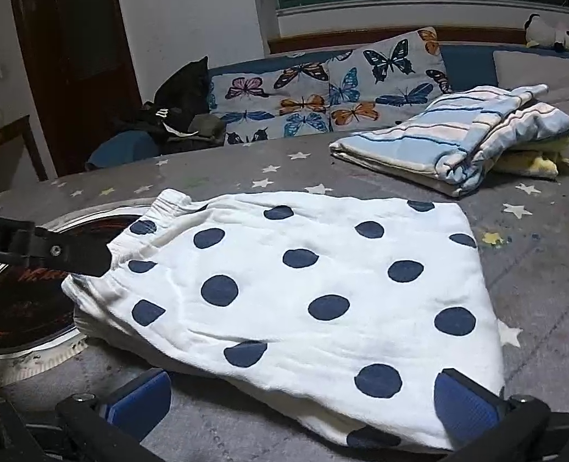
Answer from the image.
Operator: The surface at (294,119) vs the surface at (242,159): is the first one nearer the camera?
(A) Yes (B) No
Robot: (B) No
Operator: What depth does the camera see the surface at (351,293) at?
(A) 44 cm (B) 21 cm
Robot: (B) 21 cm
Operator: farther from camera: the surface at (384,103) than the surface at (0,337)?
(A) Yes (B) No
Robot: (A) Yes
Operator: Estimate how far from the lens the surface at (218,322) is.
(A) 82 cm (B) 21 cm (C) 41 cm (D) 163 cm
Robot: (B) 21 cm
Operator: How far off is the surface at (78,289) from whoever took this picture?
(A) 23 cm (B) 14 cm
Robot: (A) 23 cm
